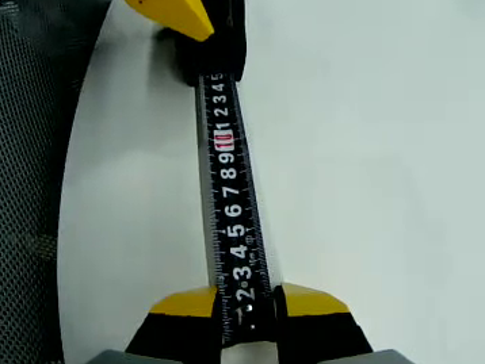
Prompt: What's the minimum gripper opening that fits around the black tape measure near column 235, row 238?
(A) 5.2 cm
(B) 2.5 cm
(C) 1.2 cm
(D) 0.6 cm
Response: (B)

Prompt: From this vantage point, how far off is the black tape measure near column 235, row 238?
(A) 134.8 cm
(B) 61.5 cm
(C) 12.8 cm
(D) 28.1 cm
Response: (C)

